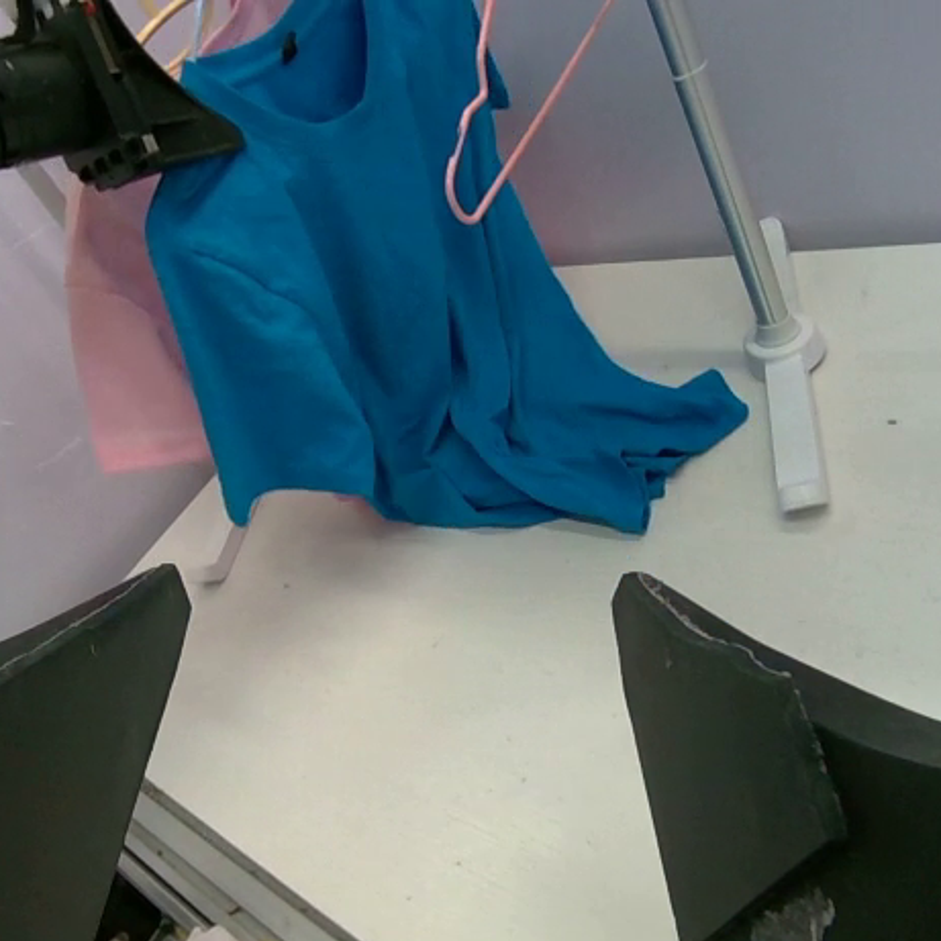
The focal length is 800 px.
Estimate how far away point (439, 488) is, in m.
0.703
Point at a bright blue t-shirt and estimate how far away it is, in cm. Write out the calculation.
Pixel: (392, 356)
Endpoints: (214, 55), (528, 523)
Size in pixels = sqrt((528 - 214)^2 + (523 - 55)^2) = 564 px
Real size: about 41.3 cm
Distance from the camera = focal length * real size / size in pixels = 800 * 41.3 / 564 = 58.6 cm
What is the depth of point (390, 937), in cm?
48.6
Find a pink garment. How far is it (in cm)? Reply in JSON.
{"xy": [141, 409], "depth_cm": 56.2}
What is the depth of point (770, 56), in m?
0.656
